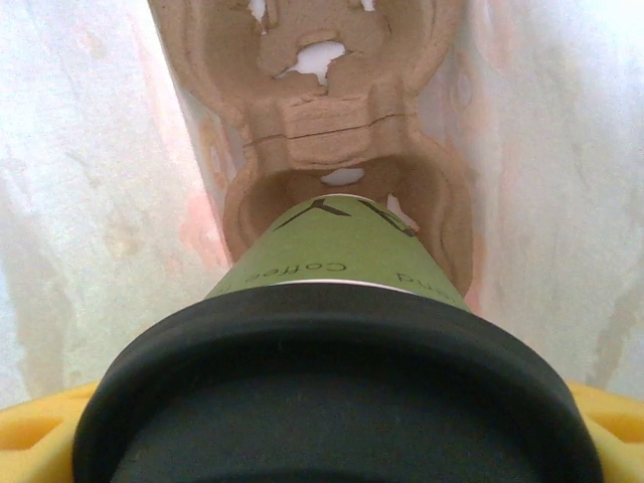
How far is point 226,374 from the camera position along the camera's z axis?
0.185 feet

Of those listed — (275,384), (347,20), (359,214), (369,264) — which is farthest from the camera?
(347,20)

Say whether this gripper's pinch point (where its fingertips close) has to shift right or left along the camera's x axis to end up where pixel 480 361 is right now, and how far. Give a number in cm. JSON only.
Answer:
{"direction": "right", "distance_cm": 2.1}

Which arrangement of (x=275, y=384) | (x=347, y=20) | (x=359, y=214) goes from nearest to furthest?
(x=275, y=384) < (x=359, y=214) < (x=347, y=20)

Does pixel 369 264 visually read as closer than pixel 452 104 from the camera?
Yes

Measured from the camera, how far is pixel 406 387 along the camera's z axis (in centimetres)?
5.3

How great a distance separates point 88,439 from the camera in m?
0.062

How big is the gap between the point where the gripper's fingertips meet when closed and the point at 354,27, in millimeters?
140

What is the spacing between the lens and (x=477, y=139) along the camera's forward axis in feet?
0.595

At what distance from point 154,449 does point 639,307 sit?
0.248 meters

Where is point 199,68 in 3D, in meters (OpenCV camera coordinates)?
(-0.044, -0.065, 0.147)

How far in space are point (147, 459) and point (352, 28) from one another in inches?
6.39

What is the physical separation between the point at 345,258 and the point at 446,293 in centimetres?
2.3

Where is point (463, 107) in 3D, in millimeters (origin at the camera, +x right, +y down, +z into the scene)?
(66, -61, 177)

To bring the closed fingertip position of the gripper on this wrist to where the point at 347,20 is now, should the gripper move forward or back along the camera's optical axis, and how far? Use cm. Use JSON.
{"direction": "forward", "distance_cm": 6.5}

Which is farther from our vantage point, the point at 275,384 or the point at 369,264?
the point at 369,264

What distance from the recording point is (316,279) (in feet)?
0.219

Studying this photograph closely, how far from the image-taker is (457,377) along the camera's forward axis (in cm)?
5.5

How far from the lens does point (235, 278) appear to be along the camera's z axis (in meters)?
0.081

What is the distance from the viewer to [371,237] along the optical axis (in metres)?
0.098

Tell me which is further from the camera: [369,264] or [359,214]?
[359,214]

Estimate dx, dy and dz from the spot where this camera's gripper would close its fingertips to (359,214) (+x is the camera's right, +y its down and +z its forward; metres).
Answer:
(0.012, -0.044, 0.030)

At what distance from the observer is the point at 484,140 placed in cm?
18.1

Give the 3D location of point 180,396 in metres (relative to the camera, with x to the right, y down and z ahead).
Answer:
(-0.020, 0.023, 0.058)

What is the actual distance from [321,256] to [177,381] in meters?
0.034

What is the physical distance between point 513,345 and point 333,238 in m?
0.045

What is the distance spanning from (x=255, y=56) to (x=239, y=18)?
15 millimetres
